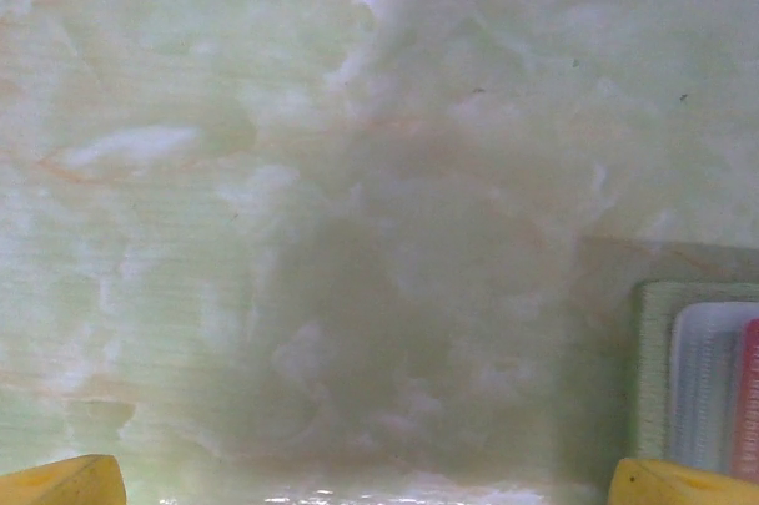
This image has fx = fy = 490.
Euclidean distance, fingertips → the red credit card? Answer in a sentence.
Measured from the fingertips, the red credit card is 0.088 m away.
